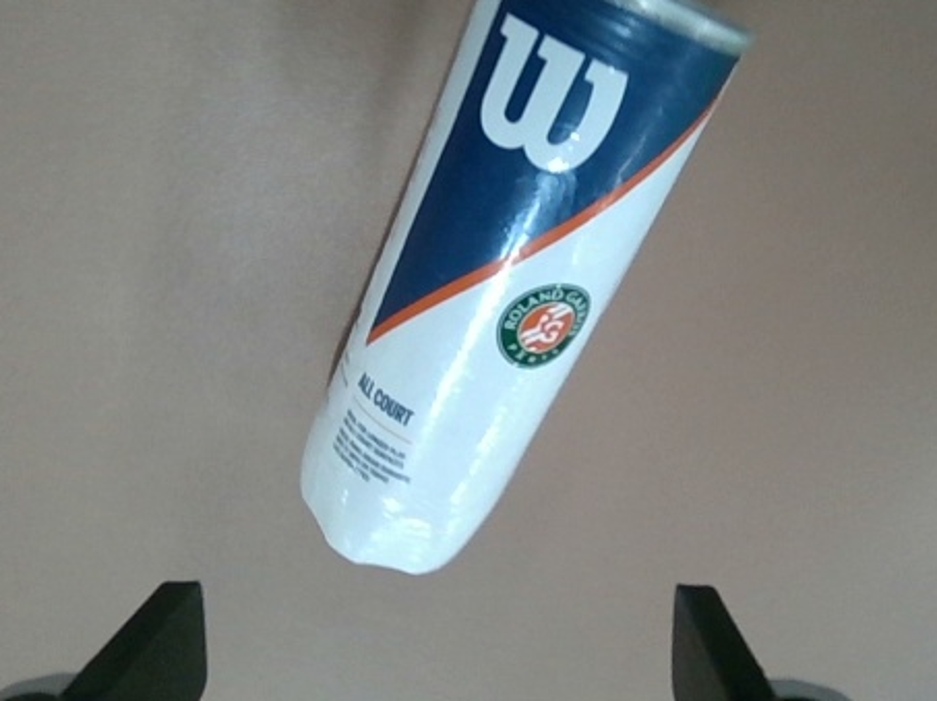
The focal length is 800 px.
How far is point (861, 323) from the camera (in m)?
0.32
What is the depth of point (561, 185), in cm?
20.7
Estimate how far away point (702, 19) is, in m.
0.19
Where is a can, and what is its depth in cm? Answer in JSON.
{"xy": [590, 69], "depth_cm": 19.2}
